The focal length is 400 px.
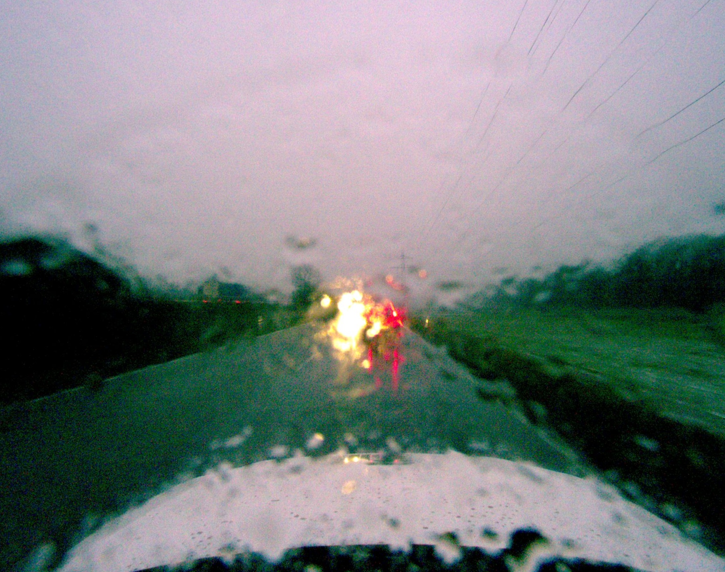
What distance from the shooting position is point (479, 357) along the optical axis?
10.2 meters

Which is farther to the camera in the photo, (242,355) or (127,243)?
(127,243)

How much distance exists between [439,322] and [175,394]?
57.5 feet

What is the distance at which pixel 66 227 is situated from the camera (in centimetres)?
1426

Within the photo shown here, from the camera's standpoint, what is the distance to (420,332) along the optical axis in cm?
2088

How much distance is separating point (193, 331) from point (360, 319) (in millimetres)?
21021

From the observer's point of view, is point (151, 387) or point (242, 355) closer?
point (151, 387)

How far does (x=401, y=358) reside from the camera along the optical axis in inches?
676

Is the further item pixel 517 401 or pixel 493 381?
pixel 493 381

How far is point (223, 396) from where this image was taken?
685 cm

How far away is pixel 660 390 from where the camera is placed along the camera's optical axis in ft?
57.7

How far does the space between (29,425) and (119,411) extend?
1.01 m

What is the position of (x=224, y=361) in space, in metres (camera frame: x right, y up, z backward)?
(-3.80, -2.08, -11.08)

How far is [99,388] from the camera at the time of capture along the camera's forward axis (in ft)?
26.8

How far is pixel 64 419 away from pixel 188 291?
7318cm

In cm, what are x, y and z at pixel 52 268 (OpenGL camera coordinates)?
(-1029, 56, -1363)

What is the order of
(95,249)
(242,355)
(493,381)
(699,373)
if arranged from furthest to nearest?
(699,373)
(95,249)
(242,355)
(493,381)

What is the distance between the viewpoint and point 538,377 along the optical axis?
7.30 m

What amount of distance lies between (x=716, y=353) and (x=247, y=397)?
36850 millimetres

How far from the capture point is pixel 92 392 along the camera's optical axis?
750 cm

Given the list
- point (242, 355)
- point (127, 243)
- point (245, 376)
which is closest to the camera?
point (245, 376)

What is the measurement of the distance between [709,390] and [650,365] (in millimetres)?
6701

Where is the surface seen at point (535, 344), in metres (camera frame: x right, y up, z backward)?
(17.70, -5.94, -40.00)
